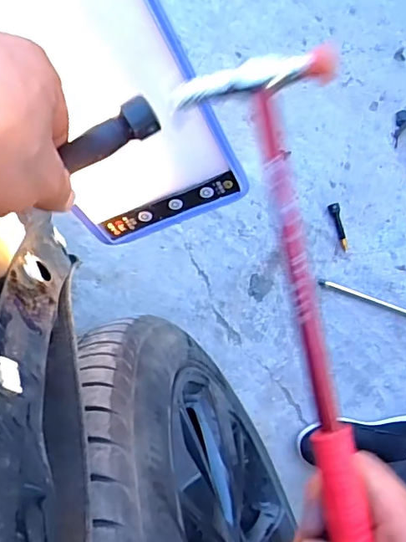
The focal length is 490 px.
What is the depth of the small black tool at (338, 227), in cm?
89.6
